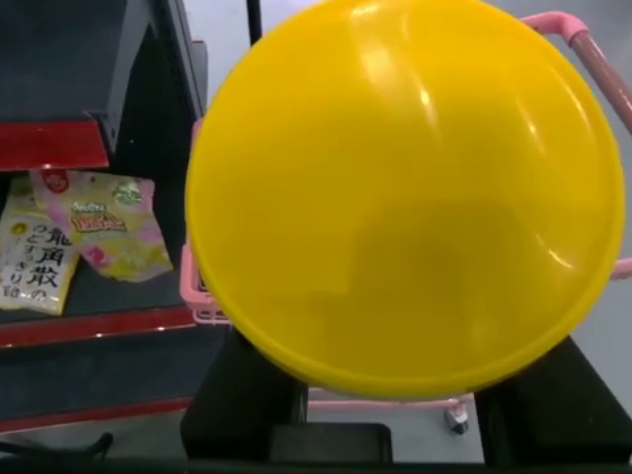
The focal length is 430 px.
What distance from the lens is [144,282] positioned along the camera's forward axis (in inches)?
29.76

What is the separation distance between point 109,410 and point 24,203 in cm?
53.3

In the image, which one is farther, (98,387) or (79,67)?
(98,387)

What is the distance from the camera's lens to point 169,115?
75.8 cm

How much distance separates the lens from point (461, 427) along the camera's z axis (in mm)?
1074

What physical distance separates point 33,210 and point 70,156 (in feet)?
1.58

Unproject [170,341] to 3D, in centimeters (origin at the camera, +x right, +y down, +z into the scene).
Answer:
(-36.4, 26.5, 110.8)

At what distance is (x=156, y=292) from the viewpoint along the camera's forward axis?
0.75 m

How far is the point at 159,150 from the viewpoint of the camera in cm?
82.8

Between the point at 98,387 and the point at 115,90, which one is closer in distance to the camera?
the point at 115,90

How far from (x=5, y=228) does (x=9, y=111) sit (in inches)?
19.00

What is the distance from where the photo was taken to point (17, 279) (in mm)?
721

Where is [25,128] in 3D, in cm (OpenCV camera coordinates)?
(-24.0, -9.0, 37.4)

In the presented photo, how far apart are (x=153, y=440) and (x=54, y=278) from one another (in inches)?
22.12

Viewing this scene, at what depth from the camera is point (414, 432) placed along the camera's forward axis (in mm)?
1099

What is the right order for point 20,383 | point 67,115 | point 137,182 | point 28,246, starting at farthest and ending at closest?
1. point 20,383
2. point 28,246
3. point 137,182
4. point 67,115

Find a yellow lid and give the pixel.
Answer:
[404, 198]

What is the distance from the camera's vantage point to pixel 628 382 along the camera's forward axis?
1236 millimetres
